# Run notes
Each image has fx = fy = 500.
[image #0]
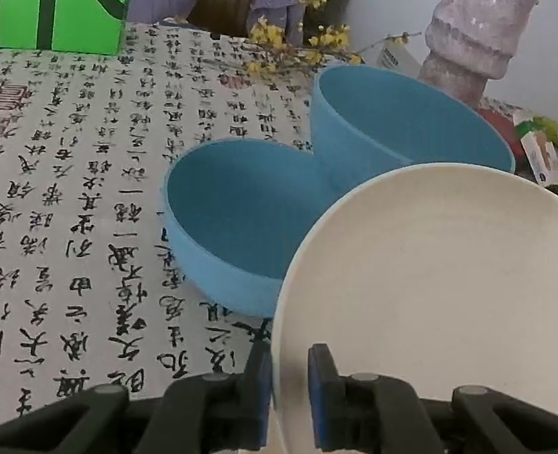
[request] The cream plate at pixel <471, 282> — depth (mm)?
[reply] 216 millimetres
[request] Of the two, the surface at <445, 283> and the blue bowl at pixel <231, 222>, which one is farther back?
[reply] the blue bowl at pixel <231, 222>
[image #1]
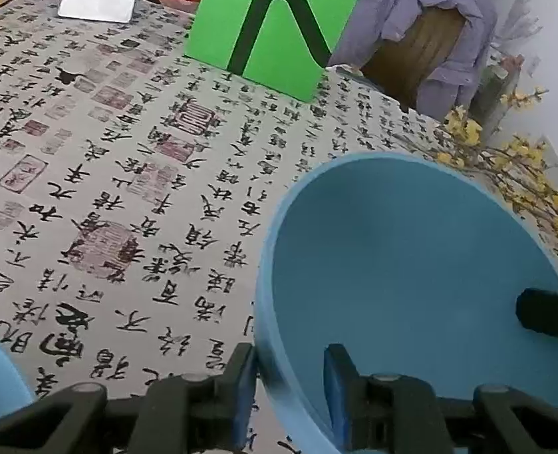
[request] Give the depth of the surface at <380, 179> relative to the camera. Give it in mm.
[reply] 219 millimetres
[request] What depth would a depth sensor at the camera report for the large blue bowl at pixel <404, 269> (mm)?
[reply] 235 millimetres
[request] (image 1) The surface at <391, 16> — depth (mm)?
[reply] 1188 millimetres
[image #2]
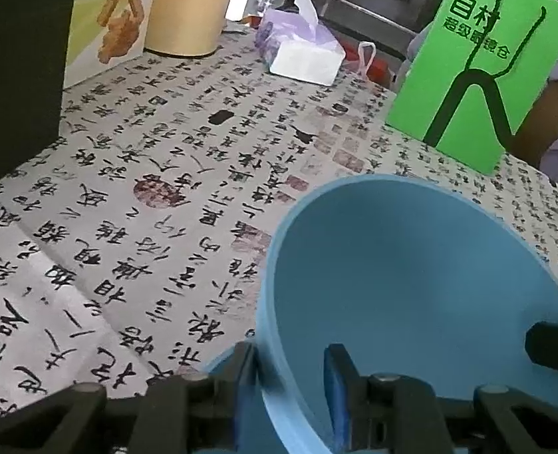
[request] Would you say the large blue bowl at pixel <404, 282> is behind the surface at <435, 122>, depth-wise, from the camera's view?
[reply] no
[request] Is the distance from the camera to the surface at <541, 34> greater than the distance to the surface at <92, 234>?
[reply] yes
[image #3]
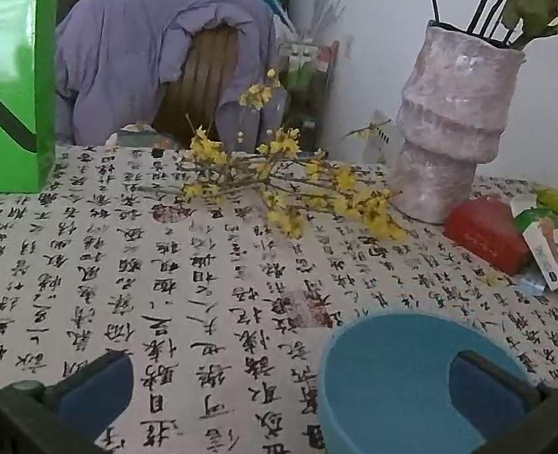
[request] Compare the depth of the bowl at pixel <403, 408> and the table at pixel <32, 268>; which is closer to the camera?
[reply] the bowl
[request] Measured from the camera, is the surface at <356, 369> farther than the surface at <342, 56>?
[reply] no
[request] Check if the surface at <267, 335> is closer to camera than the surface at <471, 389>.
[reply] no
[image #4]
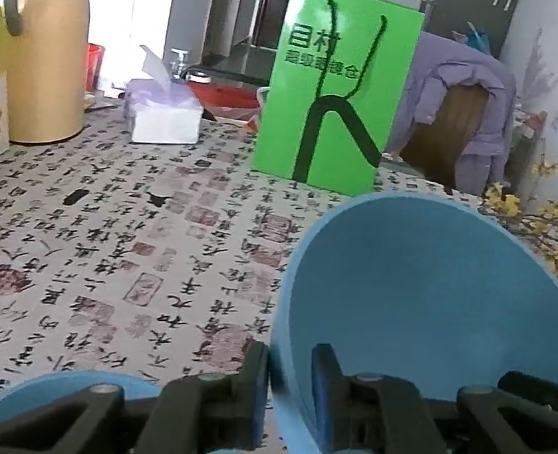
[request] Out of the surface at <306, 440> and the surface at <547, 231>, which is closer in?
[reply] the surface at <306, 440>
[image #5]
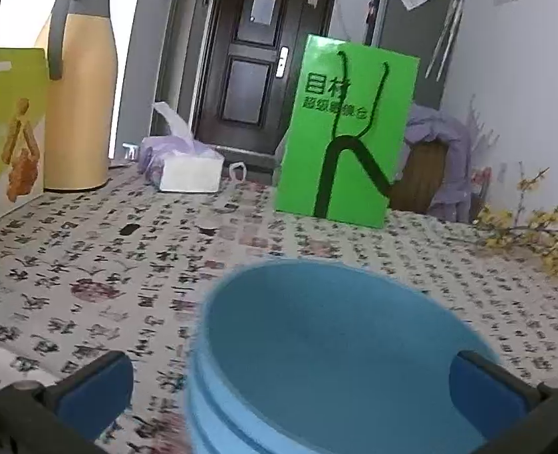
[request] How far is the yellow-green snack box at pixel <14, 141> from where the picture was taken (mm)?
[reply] 557 millimetres
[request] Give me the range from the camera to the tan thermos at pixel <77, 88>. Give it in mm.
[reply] 653 millimetres
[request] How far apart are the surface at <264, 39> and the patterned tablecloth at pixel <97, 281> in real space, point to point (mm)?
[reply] 5024 millimetres
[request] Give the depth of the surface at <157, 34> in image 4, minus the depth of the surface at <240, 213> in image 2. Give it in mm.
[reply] 2450 millimetres
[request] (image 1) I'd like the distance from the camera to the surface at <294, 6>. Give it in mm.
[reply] 569 millimetres
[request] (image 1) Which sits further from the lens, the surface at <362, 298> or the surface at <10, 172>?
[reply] the surface at <10, 172>
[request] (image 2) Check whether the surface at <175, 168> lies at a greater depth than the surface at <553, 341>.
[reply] yes
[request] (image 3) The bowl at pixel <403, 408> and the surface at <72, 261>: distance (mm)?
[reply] 336 millimetres
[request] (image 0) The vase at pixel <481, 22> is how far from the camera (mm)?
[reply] 642 millimetres
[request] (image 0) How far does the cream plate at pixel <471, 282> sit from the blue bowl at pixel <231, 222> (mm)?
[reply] 229 millimetres
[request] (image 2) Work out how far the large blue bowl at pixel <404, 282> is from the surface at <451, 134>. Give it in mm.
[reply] 527 millimetres
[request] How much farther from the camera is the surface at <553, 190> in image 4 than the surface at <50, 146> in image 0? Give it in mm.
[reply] 1410 millimetres
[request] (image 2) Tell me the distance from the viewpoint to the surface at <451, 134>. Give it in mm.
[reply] 698 millimetres
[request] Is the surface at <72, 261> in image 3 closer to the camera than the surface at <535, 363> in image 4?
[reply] no
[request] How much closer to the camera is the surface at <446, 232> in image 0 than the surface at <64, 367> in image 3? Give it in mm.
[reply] 132 millimetres
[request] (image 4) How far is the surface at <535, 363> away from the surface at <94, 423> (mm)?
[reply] 208 millimetres
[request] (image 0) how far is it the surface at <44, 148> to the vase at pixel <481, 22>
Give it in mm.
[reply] 602 millimetres
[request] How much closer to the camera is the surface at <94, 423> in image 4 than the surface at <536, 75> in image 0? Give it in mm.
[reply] 950 millimetres
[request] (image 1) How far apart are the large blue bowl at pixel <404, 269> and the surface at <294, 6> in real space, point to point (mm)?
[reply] 444 millimetres
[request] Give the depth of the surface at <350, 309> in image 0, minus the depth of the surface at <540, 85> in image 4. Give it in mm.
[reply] -2046 millimetres
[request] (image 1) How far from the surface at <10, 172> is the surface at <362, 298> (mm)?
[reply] 308 millimetres
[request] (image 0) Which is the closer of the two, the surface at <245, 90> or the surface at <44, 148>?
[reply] the surface at <44, 148>
